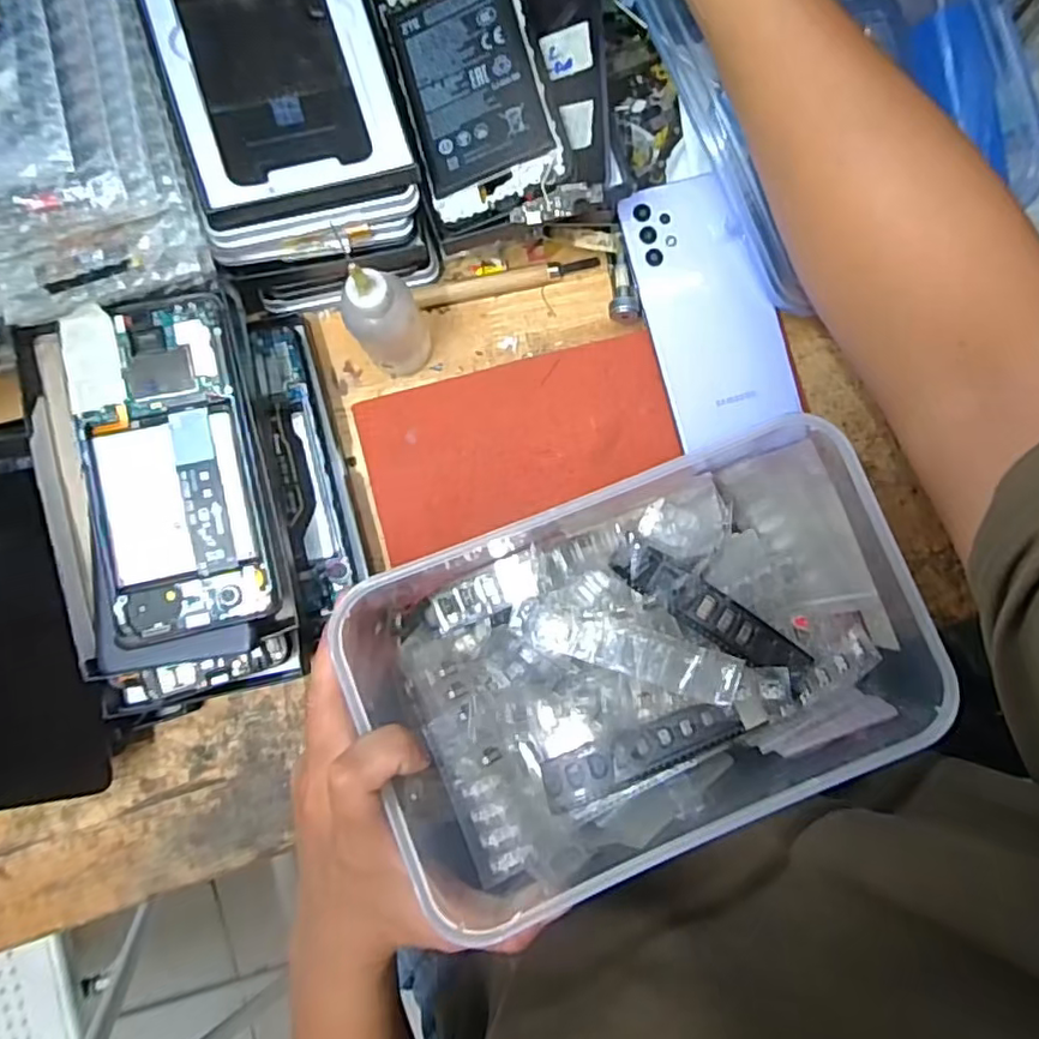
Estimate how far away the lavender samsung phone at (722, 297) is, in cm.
39.7
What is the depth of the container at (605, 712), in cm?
33.9
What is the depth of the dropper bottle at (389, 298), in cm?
34.6
